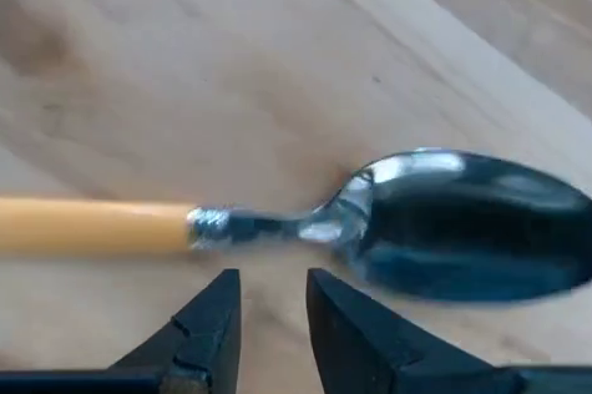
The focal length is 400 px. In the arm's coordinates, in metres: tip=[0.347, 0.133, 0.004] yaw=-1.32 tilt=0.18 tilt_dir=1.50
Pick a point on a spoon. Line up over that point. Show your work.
Spoon: pixel (268, 227)
Going straight down, the gripper lands at: (282, 266)
Gap right in the image ≈ -0.004 m
Gap up in the image ≈ 0.012 m
Image right, in the arm's axes = (cos(yaw), sin(yaw)) = (cos(-1.32), sin(-1.32)) = (0.248, -0.969)
Image up, in the arm's axes = (-sin(yaw), cos(yaw)) = (0.969, 0.248)
Move = gap right × image right + gap up × image up = -0.004 × (0.248, -0.969) + 0.012 × (0.969, 0.248) = (0.011, 0.007) m
Goal = tip + move = (0.347, 0.133) + (0.011, 0.007) = (0.358, 0.140) m
Distance to move = √(0.011² + 0.007²) = 0.013 m
Lined up before moving (within 0.02 m)? 0.013 < 0.02, so yes
